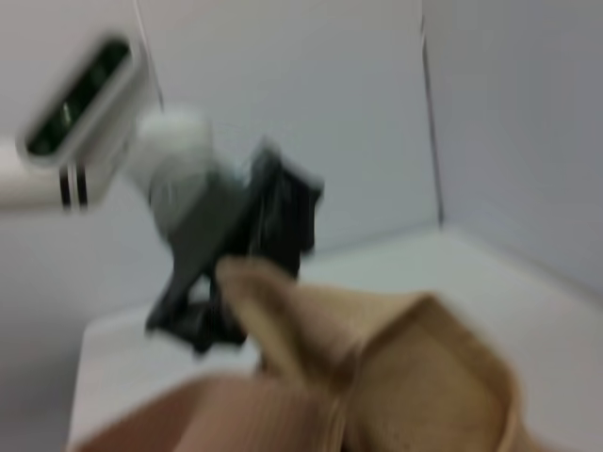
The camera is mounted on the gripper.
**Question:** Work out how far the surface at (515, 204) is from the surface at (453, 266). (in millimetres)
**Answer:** 119 millimetres

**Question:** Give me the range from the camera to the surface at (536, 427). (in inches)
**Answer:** 19.6 inches

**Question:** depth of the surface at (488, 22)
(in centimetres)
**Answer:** 70.9 centimetres

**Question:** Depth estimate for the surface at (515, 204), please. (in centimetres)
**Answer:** 76.3 centimetres

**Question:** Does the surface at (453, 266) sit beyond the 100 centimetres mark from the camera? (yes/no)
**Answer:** no

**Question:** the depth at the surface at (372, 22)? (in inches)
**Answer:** 32.6 inches

